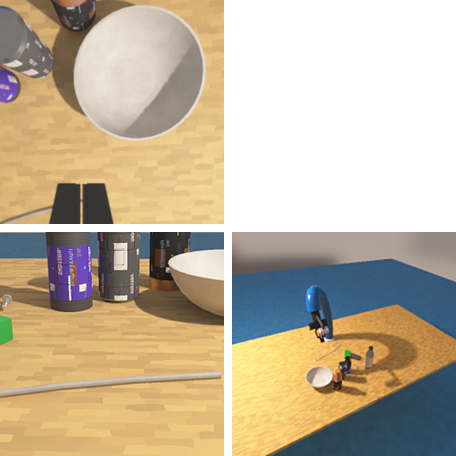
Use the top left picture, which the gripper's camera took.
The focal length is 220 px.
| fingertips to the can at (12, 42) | 17 cm. |
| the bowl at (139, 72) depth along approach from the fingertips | 25 cm. |
